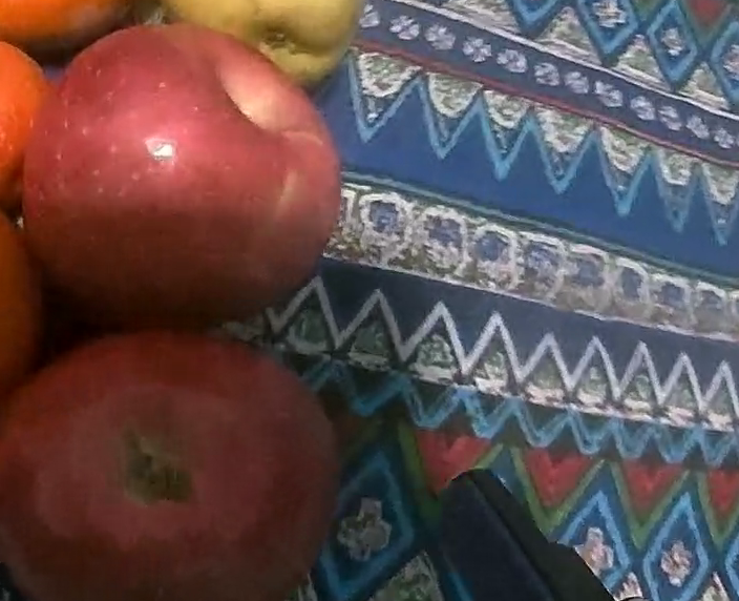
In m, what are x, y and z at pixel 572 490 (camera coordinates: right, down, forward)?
(0.064, 0.055, 0.183)

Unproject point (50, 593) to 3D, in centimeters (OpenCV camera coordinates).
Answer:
(-5.3, 5.3, 9.6)

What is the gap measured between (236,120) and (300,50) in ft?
0.160

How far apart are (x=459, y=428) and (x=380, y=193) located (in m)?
0.072

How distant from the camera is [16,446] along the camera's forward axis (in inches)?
3.93

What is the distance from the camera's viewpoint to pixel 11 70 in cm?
13.3

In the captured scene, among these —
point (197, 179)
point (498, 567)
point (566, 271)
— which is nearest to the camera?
point (498, 567)

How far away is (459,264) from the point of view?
0.641 feet

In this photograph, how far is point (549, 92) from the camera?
226 millimetres

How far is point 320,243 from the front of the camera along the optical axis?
0.138 m

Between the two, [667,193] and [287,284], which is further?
[667,193]

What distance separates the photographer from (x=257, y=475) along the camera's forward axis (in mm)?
106

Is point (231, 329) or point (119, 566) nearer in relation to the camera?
point (119, 566)

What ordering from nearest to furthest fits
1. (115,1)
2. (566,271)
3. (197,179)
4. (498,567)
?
(498,567)
(197,179)
(115,1)
(566,271)

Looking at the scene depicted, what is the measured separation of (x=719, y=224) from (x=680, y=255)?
2.8cm

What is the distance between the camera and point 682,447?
19.4 centimetres

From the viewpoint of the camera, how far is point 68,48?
0.164m

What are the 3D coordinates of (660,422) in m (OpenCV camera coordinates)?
(0.098, 0.038, 0.195)

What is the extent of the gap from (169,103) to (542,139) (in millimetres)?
144

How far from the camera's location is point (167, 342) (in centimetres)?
11.6

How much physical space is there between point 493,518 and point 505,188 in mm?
133

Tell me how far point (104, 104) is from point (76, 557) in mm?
85

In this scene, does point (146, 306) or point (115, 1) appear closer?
point (146, 306)
